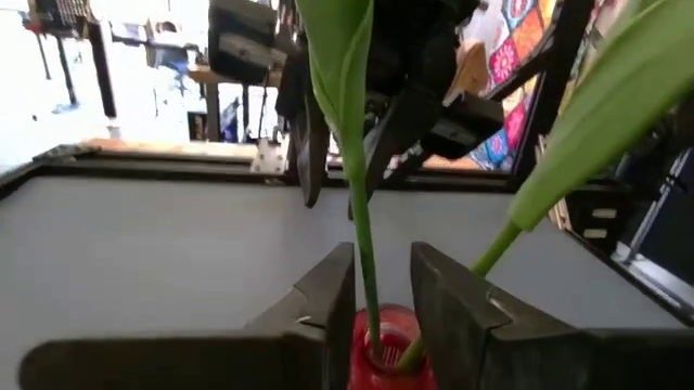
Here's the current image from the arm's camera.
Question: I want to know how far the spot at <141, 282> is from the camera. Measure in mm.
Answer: 311

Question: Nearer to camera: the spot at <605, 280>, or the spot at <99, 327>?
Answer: spot at <99, 327>

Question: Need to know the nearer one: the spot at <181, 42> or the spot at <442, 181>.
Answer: spot at <442, 181>

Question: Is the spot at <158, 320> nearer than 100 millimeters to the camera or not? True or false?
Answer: false

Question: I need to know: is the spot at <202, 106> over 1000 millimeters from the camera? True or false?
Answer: true

